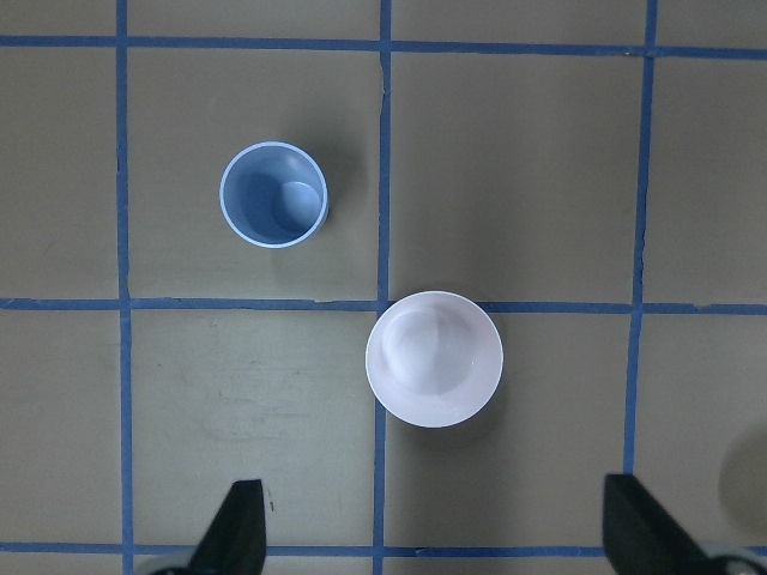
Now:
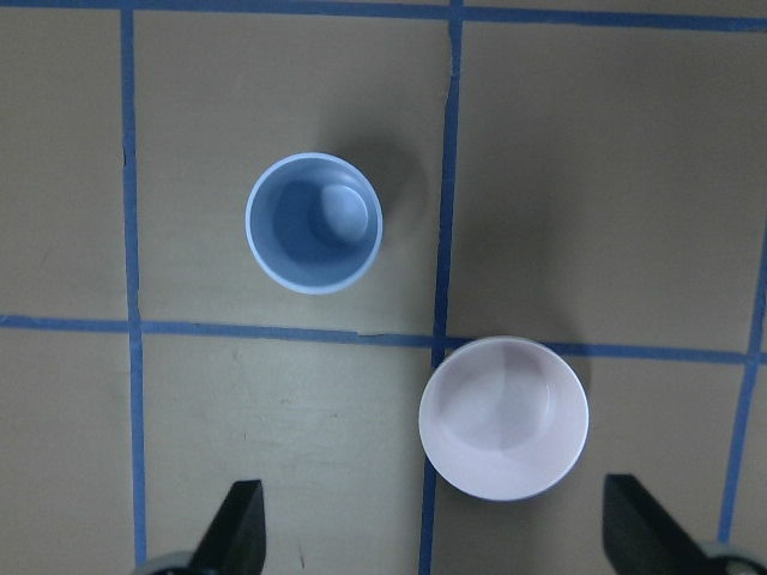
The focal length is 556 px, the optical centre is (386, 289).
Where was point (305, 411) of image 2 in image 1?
[272, 371]
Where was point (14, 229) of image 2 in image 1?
[23, 224]
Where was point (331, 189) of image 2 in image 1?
[289, 185]
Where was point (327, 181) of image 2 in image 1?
[286, 177]
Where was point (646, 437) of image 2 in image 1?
[556, 380]
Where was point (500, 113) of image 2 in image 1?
[421, 120]
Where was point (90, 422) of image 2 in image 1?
[84, 390]
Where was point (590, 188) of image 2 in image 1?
[495, 177]
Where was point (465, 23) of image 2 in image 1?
[393, 53]
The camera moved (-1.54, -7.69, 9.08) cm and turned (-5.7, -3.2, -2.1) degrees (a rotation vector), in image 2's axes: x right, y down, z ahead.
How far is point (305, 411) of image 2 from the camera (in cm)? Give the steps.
Match in image 1: (272, 371)
Lens distortion: small
With the camera's turn undone = (272, 371) rotated by (5.7, 3.2, 2.1) degrees = (303, 311)
Shift in y = 311 − 411 = -100 px
Pixels from centre = 311 − 289 = 22 px
Depth = (focal length × move down − pixels from centre × move ahead) / shift = (556 × (-7.69) − 22 × 9.08) / (-100) = (-4275.64 − 199.76) / (-100) = -4475.4 / (-100) = 44.8 cm
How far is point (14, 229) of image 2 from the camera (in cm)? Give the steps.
Match in image 1: (23, 224)
Lens distortion: small
With the camera's turn undone = (23, 224) rotated by (5.7, 3.2, 2.1) degrees = (63, 158)
Shift in y = 158 − 229 = -71 px
Pixels from centre = 158 − 289 = -131 px
Depth = (focal length × move down − pixels from centre × move ahead) / shift = (556 × (-7.69) − (-131) × 9.08) / (-71) = (-4275.64 − (-1189.48)) / (-71) = -3086.16 / (-71) = 43.5 cm
